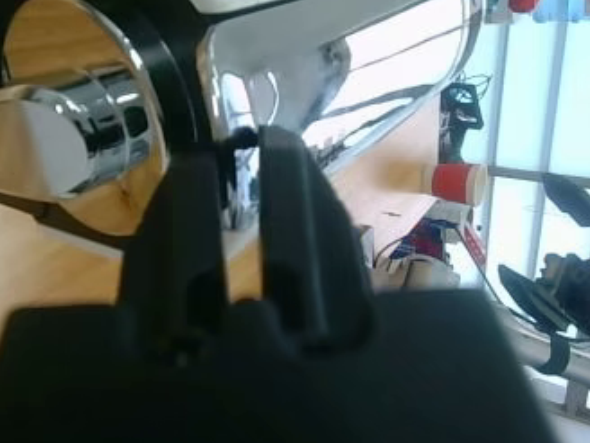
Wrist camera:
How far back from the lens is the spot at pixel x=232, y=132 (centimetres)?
Relative to the camera, the spot at pixel x=232, y=132 sits at a depth of 12.1 centimeters.

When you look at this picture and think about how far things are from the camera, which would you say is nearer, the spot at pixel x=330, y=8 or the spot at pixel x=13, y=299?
In this photo, of the spot at pixel x=330, y=8 and the spot at pixel x=13, y=299, the one closer to the camera is the spot at pixel x=330, y=8.

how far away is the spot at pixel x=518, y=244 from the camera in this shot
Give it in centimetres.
The distance between the lens and the spot at pixel x=518, y=244 is 275.6 centimeters.

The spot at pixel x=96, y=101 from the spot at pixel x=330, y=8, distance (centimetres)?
From the spot at pixel x=96, y=101 to the spot at pixel x=330, y=8 it is 7.0 centimeters.

